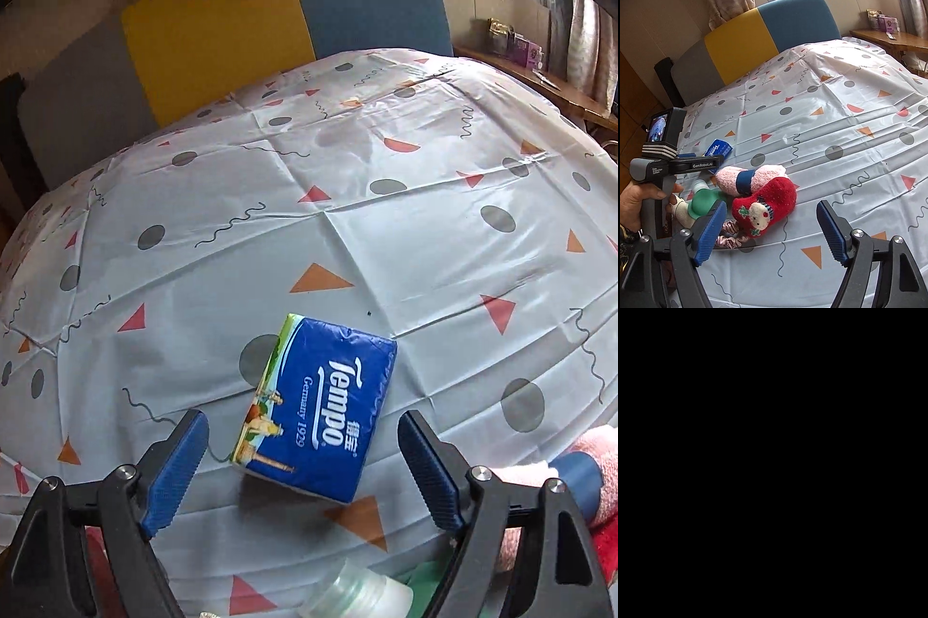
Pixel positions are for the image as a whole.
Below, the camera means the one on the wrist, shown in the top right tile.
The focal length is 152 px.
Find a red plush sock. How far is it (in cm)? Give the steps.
Location: (765, 207)
Edges: (737, 222), (795, 191)
Size in pixels = sqrt((795 - 737)**2 + (222 - 191)**2) = 66 px
Physical size ~ 8.6 cm
Depth = focal length * physical size / size in pixels = 152 * 8.6 / 66 = 19.8 cm
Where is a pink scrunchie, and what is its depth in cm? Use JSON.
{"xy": [730, 240], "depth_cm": 19.0}
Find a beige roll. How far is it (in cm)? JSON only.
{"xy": [682, 212], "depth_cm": 24.5}
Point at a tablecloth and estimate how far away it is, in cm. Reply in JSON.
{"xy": [846, 137], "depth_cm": 23.6}
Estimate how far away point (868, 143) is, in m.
0.21
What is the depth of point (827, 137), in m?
0.25
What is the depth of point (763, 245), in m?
0.19
